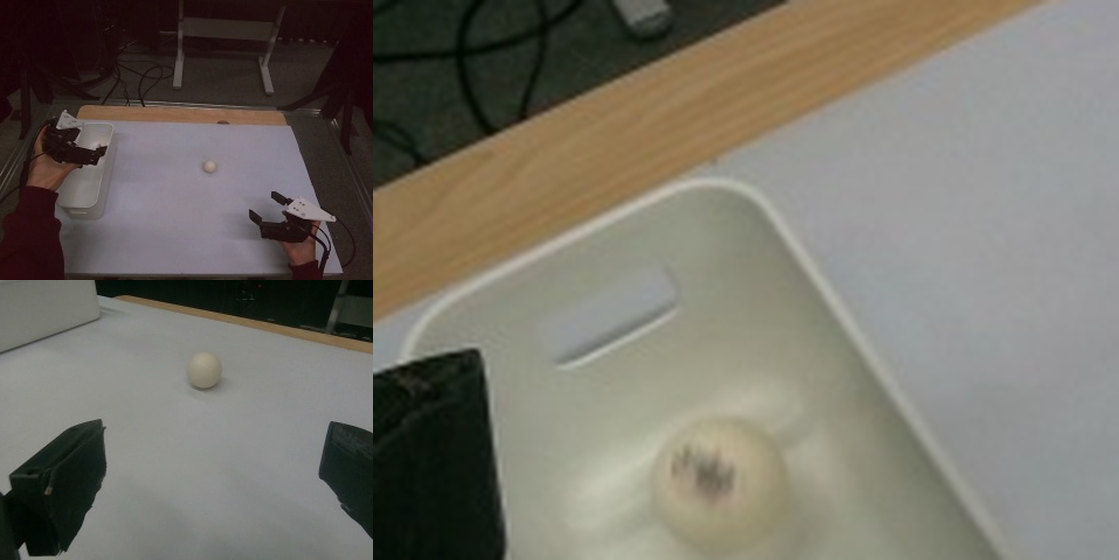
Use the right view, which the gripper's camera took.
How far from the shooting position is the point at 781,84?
1.410ft

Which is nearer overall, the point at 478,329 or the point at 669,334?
the point at 478,329

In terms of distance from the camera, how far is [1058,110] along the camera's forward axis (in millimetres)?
356

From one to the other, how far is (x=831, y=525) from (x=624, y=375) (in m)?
0.08

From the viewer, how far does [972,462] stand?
0.900ft

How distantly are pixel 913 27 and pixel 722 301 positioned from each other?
23.0 centimetres

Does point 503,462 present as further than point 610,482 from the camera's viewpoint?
No

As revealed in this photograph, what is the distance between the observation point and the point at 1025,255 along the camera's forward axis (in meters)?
0.32

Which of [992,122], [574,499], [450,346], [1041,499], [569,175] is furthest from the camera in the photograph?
[569,175]

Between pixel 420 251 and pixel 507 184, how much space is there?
1.87 inches

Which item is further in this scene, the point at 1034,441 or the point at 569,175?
the point at 569,175

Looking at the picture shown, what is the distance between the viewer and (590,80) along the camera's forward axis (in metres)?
1.43

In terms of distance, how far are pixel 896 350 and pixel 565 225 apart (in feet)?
0.56

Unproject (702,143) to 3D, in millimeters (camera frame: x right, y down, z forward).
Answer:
(-18, -61, 418)

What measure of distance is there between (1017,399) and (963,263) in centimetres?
5.9

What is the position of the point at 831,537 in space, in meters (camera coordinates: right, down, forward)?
(0.026, 0.078, 0.268)

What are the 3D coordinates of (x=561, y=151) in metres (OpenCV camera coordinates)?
(-0.082, -0.058, 0.432)

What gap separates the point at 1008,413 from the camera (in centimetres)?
28.1

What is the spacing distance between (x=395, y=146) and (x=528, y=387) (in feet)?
4.18

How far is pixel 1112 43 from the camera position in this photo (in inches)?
14.67

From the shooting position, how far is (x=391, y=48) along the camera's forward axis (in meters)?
1.57

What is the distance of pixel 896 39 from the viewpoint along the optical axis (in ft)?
1.42

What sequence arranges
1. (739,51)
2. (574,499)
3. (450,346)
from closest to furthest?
1. (450,346)
2. (574,499)
3. (739,51)
